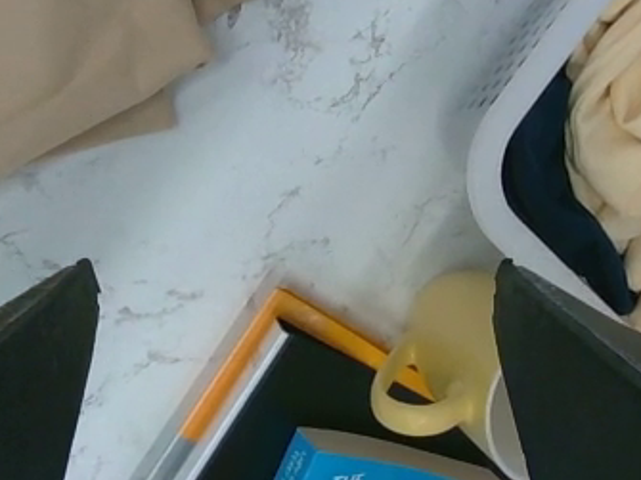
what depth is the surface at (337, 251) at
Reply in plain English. Somewhere near 0.390 m.
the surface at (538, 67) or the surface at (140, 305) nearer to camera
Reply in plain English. the surface at (538, 67)
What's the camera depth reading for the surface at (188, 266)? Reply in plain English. The depth is 0.366 m.
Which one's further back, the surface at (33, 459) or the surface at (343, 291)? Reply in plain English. The surface at (343, 291) is further away.
